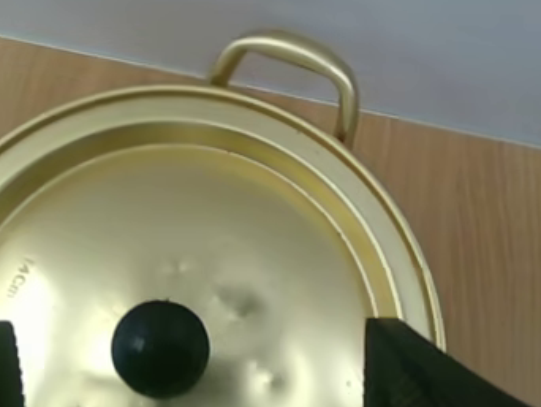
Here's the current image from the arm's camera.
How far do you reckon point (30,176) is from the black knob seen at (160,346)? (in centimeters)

7.4 centimeters

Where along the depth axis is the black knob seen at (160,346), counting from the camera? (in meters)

0.166 meters

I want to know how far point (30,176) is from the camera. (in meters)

0.196 meters

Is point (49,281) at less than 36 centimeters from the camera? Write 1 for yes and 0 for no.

1

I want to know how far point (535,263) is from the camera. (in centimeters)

27.9 centimeters

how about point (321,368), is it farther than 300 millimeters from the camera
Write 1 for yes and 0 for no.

0

